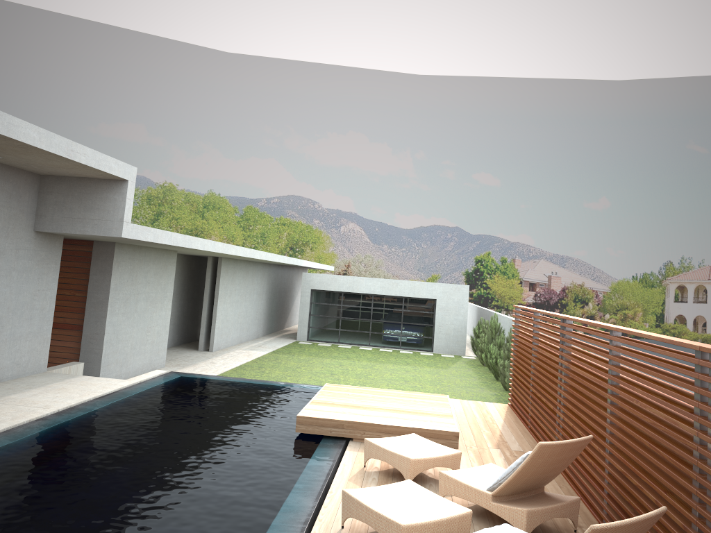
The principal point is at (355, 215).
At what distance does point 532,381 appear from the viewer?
8.89 meters

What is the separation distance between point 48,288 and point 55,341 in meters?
2.92

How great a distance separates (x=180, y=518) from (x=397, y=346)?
66.6ft

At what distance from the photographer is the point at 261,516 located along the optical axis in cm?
501

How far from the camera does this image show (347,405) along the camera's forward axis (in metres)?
8.45

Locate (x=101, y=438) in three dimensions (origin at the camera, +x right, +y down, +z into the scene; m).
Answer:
(-2.84, 2.50, 6.84)

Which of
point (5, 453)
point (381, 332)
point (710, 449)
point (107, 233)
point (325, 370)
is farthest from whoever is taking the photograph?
point (381, 332)

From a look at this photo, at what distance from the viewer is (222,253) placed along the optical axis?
15173 millimetres

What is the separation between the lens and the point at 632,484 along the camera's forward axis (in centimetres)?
486

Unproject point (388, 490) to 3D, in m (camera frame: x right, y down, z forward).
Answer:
(0.27, 2.27, 5.06)

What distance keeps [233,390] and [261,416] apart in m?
1.85

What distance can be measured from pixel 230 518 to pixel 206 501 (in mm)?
407

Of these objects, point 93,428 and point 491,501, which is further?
point 93,428

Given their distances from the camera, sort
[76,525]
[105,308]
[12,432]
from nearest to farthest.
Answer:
[76,525] → [12,432] → [105,308]

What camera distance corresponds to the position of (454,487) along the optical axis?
5.45 metres

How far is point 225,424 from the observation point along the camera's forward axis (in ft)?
25.9

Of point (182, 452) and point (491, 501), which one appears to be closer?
point (491, 501)

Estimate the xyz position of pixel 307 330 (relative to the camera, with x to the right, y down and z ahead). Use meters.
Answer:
(-1.97, 4.72, 25.01)

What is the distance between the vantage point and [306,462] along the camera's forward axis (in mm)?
6564

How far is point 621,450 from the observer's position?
16.4 ft

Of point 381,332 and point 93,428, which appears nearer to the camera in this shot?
point 93,428

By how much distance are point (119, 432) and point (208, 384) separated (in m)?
3.45

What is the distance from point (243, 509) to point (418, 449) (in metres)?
2.03
